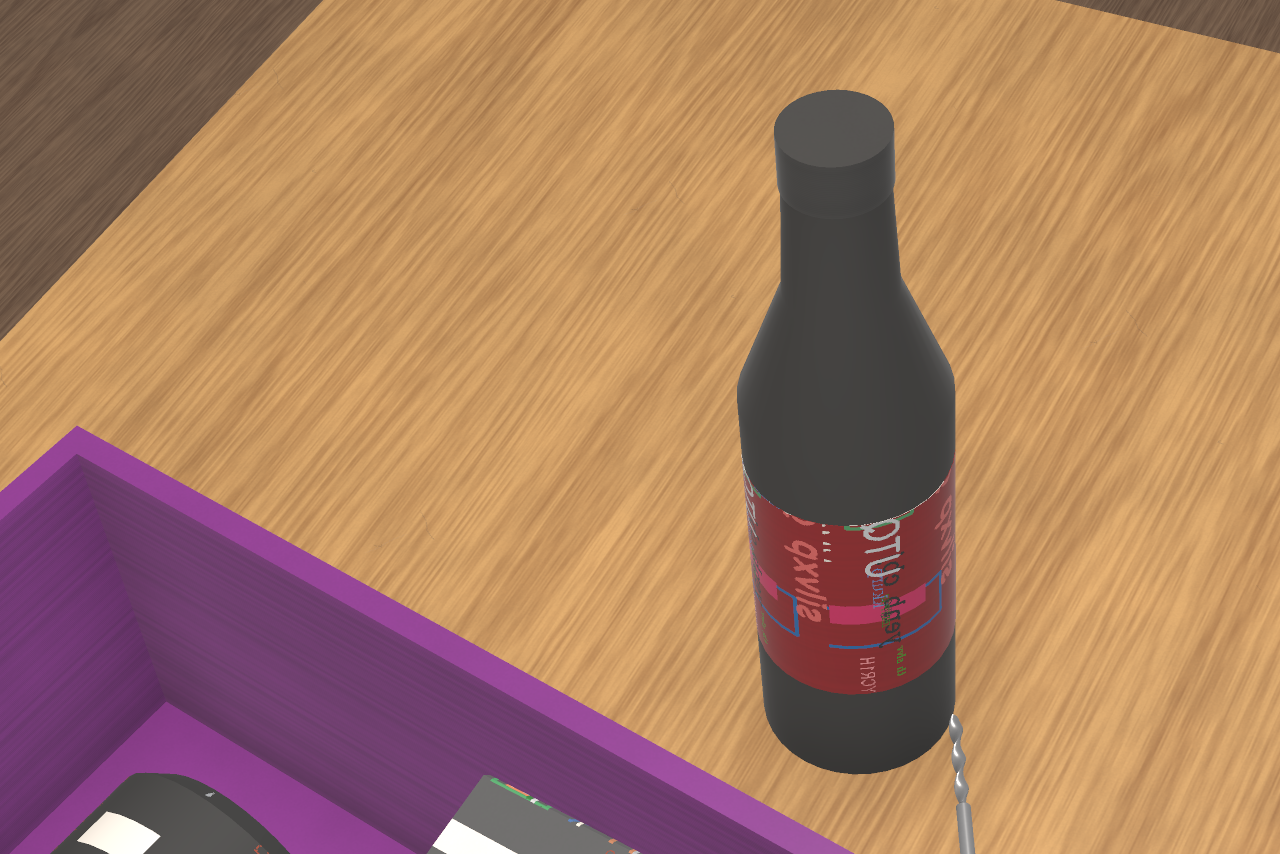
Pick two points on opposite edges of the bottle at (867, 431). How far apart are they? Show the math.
Physical size ≈ 5.8 cm
Opposite edges: (740, 433), (954, 430)
Size in the image = √((954 − 740)² + (433 − 430)²) = 214 px
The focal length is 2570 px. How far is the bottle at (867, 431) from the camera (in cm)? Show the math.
Depth = focal length × physical size / size in the image = 2570 × 5.8 / 214 = 69.7 cm
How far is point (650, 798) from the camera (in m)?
0.66
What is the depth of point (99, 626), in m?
0.78
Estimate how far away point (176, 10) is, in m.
2.60
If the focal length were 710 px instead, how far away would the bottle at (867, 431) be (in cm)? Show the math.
Depth = focal length × physical size / size in the image = 710 × 5.8 / 214 = 19.2 cm
